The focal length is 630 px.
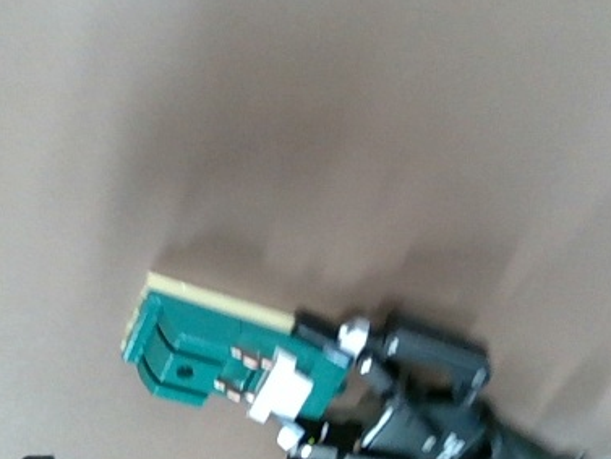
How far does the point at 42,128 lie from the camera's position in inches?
11.57

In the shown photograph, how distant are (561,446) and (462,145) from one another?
0.815 ft

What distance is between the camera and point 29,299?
0.331 meters

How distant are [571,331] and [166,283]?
0.253 meters

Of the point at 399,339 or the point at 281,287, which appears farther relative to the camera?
the point at 281,287

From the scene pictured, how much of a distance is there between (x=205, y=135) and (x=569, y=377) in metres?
0.287

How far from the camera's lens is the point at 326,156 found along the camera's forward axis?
32.2 centimetres

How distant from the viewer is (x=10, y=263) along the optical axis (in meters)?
0.321

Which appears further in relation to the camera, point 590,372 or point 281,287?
point 590,372

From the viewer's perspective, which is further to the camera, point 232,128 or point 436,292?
point 436,292

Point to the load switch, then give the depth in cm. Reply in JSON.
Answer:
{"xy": [209, 346], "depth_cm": 30.8}

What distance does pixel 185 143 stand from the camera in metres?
0.308

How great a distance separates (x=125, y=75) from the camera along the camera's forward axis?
290 mm

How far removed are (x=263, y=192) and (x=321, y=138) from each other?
0.041m

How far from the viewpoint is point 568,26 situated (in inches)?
12.24

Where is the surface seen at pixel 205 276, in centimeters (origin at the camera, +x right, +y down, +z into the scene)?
(-5.5, 2.6, 34.2)

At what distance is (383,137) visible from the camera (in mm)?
322

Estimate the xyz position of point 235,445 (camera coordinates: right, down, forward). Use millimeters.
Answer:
(-45, 139, 399)
